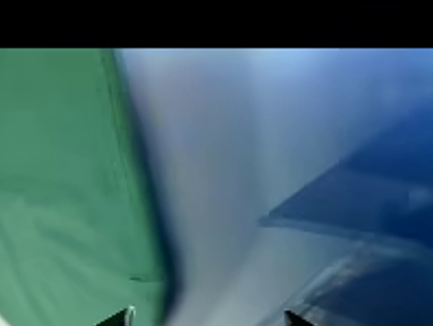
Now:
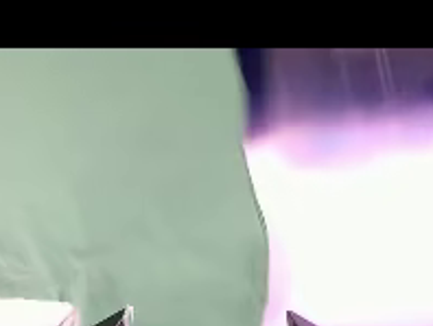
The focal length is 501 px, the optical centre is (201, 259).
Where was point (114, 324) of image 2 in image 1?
on the gripper
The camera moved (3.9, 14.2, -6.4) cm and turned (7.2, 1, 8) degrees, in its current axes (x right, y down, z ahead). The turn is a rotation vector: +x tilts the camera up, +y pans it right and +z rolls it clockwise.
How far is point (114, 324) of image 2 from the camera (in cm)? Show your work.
In image 1: it moves with the camera, so can't triangulate
Estimated depth ≈ 15.0 cm
